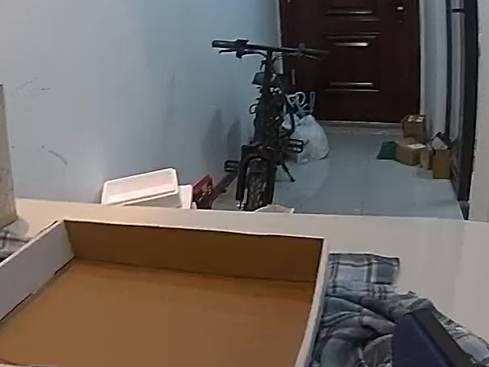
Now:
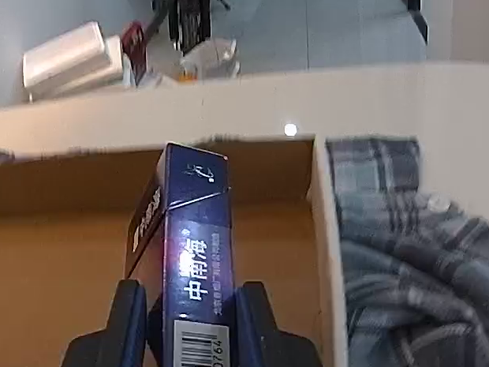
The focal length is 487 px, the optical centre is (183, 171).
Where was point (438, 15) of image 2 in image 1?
[478, 202]
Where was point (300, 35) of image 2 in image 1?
[355, 214]
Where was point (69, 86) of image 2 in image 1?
hidden
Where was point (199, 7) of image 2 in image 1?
[267, 174]
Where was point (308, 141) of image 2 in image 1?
[319, 235]
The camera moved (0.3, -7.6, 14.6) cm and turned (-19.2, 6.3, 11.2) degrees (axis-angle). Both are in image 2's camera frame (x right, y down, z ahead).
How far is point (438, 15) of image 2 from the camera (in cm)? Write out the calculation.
Match in image 1: (478, 202)
Lens distortion: too large to triangulate
Depth ≈ 132.3 cm
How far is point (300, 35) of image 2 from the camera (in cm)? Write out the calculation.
Match in image 1: (355, 214)
Lens distortion: too large to triangulate
Depth ≈ 216.9 cm
